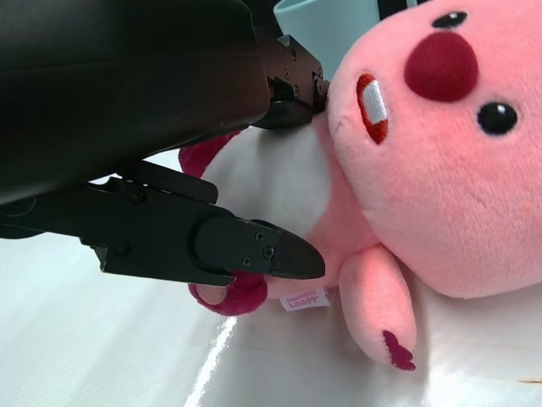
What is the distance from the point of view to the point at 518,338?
13.0 centimetres

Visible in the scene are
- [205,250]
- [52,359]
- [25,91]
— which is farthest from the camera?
[52,359]

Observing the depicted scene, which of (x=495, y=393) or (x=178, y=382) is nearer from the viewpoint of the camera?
(x=495, y=393)

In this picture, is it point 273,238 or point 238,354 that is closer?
point 273,238

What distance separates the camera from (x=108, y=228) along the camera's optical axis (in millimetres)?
78

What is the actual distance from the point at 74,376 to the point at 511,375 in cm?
23.4

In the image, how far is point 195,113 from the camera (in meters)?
0.070

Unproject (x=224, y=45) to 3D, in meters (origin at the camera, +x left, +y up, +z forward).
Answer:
(0.011, 0.035, 0.074)

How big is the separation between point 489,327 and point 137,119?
151mm

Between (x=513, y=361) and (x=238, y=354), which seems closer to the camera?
(x=513, y=361)

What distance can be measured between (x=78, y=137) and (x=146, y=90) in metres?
0.015

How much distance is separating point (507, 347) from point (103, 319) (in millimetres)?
237

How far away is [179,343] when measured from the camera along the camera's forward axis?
0.632ft

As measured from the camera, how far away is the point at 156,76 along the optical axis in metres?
0.063

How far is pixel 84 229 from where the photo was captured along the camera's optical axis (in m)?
0.074

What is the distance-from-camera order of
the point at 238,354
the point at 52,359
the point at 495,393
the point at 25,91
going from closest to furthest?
the point at 25,91 < the point at 495,393 < the point at 238,354 < the point at 52,359

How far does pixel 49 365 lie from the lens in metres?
0.224

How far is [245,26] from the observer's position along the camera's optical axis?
79 mm

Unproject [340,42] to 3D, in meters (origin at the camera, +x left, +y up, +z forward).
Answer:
(-0.047, 0.117, 0.242)

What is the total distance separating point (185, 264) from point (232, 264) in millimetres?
14

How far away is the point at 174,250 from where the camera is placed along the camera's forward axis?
8.8cm

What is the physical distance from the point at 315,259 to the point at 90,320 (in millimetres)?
200

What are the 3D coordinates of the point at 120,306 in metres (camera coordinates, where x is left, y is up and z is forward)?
(0.110, -0.073, 0.237)
